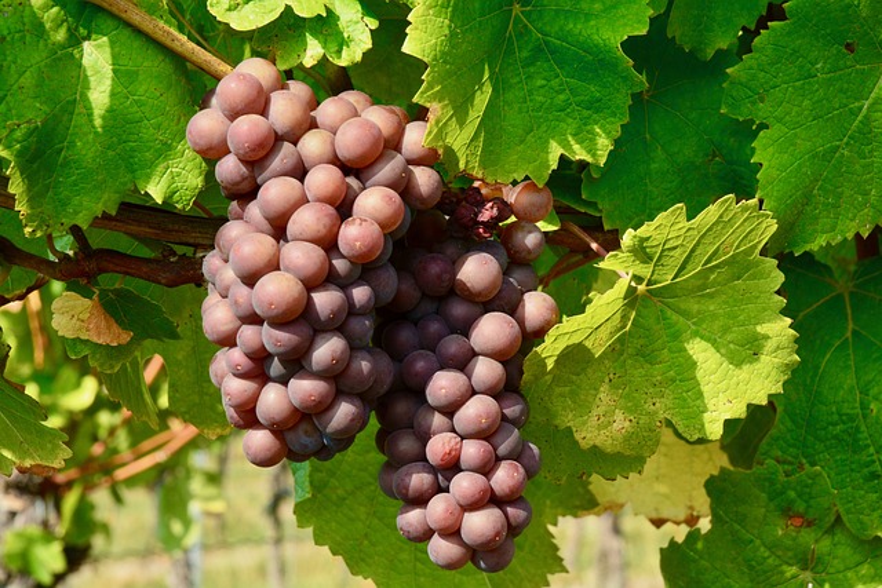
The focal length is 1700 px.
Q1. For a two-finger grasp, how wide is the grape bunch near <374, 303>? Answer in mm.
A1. 111

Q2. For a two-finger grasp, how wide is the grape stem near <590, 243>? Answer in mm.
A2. 3

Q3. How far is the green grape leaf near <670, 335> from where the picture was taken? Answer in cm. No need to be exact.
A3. 55

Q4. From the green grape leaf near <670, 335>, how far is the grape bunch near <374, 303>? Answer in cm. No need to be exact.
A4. 11

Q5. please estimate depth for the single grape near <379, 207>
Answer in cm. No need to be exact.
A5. 49

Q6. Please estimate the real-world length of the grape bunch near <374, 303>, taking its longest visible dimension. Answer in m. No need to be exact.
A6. 0.17

